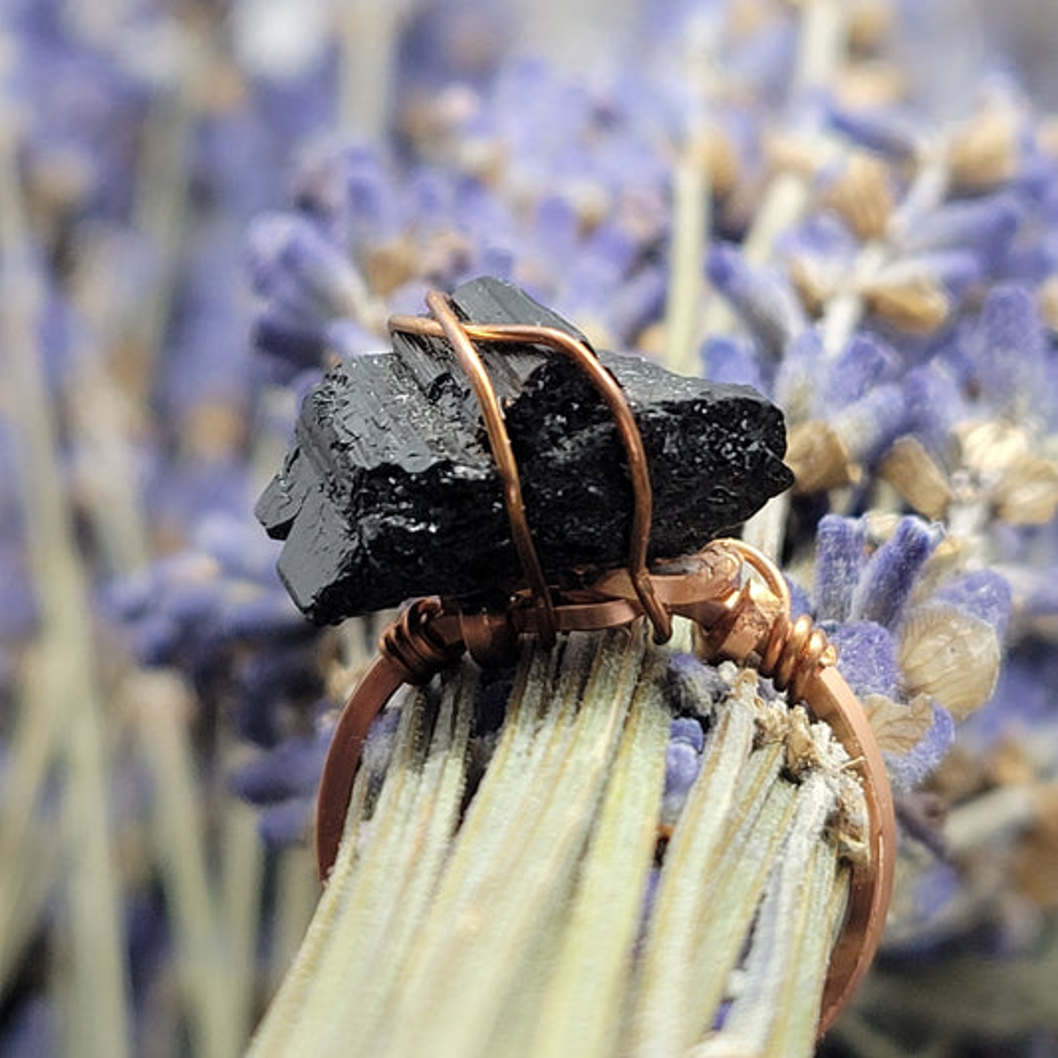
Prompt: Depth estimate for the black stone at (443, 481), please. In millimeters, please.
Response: ~68 mm

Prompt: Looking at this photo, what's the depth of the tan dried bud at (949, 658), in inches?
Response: ~3.1 in

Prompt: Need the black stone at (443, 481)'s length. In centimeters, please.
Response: ~1.8 cm

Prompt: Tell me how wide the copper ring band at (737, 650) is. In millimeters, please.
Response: ~19 mm

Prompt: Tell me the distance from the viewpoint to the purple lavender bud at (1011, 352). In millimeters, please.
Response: ~90 mm

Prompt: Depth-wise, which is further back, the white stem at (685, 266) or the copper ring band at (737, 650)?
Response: The white stem

